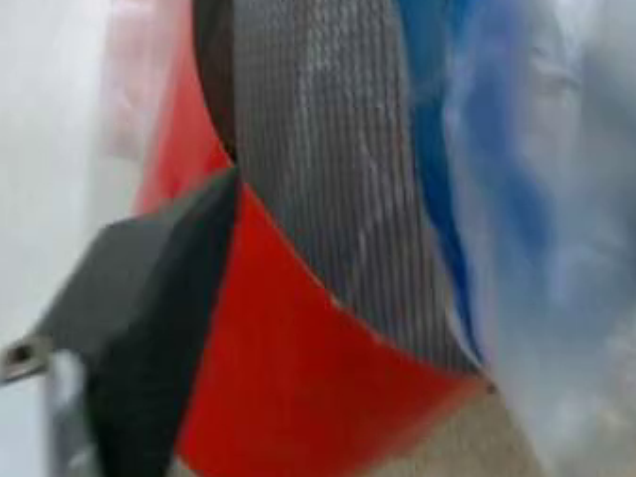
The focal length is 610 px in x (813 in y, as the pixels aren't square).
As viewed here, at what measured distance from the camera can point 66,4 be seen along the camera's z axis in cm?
39.4

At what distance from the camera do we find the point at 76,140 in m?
0.433

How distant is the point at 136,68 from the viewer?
38.8 cm

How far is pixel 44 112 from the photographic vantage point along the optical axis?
41.8cm
